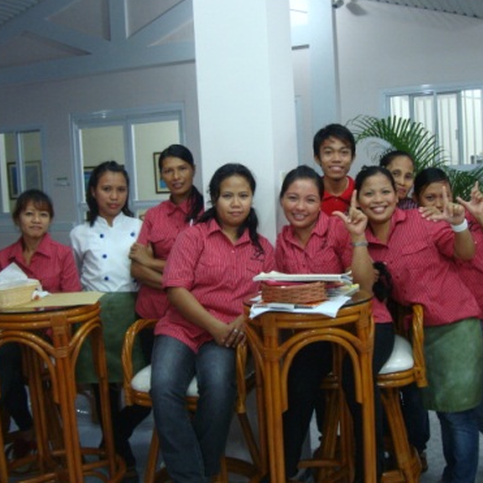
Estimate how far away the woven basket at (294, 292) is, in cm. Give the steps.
Endpoints: (260, 293), (327, 293)
True size ≈ 21.2 cm
Apparent size = 327 - 260 = 67 px
Focal length ≈ 630 px
Depth = focal length * true size / apparent size = 630 * 21.2 / 67 = 199.3 cm
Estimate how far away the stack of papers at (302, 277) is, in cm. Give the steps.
Endpoints: (254, 276), (352, 277)
True size ≈ 31.5 cm
Apparent size = sqrt((352 - 254)^2 + (277 - 276)^2) = 98 px
Depth = focal length * true size / apparent size = 630 * 31.5 / 98 = 202.5 cm
